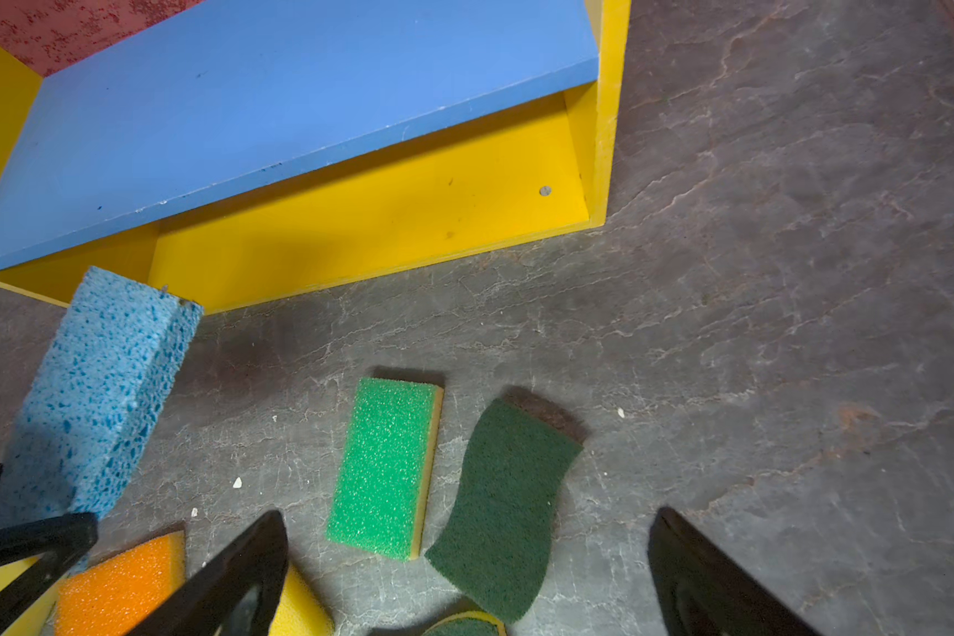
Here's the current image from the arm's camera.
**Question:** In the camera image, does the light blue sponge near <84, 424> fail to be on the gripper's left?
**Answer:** no

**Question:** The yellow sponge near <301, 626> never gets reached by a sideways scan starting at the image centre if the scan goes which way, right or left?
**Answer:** right

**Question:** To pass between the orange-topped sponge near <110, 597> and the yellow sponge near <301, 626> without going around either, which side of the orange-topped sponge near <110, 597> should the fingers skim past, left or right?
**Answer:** right

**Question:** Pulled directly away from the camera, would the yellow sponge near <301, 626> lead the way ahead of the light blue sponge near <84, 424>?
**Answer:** yes

